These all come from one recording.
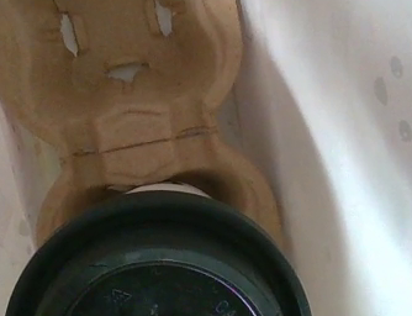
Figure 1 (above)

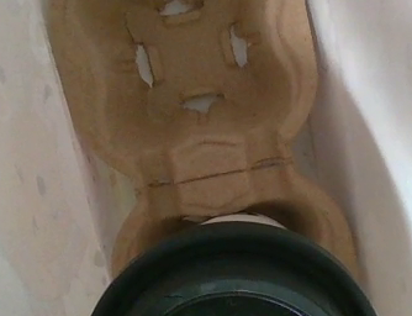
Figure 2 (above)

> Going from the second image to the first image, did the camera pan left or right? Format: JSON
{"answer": "right"}
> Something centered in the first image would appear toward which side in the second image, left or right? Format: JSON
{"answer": "right"}
